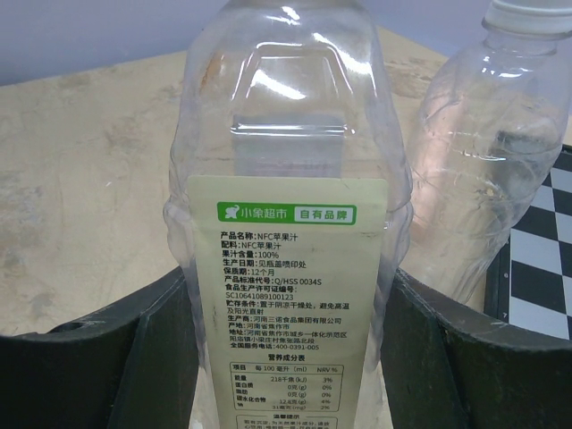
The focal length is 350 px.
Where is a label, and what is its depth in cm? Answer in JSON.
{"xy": [289, 248], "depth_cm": 8.8}
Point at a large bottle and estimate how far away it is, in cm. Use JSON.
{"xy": [485, 143], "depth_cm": 13.8}
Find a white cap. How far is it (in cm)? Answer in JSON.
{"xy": [523, 17], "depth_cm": 11.7}
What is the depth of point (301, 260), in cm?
9.0
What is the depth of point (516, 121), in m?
0.131
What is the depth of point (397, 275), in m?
0.115
